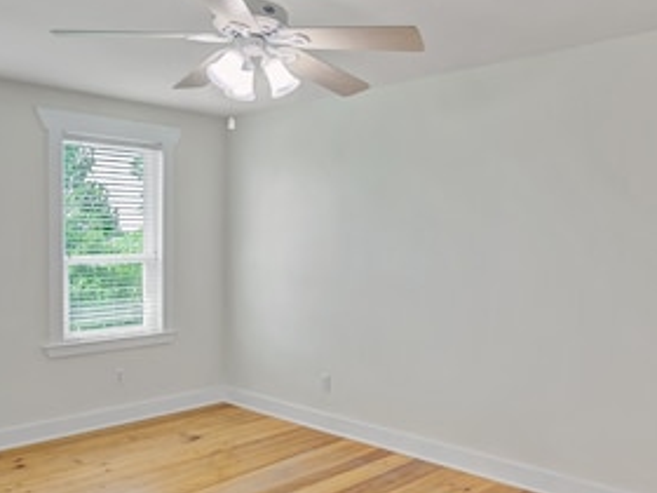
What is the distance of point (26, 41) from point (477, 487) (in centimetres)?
344

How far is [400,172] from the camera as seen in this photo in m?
4.25

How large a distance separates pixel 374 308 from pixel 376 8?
2186mm

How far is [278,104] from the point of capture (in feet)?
16.7

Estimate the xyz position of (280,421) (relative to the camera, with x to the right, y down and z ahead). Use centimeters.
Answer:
(-32, 132, 503)

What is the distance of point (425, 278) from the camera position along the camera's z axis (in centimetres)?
412

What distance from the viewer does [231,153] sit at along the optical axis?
564 cm

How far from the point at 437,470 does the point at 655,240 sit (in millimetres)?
1901

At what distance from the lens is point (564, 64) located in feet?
11.0

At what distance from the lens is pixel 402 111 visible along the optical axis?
13.9 feet

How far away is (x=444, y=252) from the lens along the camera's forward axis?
4000 millimetres

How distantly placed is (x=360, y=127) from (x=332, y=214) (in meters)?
0.66

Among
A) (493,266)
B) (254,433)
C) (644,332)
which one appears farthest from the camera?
(254,433)

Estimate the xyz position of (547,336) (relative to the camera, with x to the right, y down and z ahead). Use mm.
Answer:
(1240, 498, 3476)

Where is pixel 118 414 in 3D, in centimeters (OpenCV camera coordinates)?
(-150, 123, 505)

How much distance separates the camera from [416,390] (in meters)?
4.19

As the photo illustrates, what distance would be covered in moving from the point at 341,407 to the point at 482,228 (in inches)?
68.5

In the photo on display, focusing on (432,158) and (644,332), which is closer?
(644,332)

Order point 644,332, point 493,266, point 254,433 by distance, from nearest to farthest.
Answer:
1. point 644,332
2. point 493,266
3. point 254,433

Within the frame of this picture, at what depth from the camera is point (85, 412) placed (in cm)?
490

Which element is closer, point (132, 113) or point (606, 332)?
point (606, 332)

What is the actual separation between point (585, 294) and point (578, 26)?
1.37 meters

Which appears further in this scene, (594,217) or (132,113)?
(132,113)
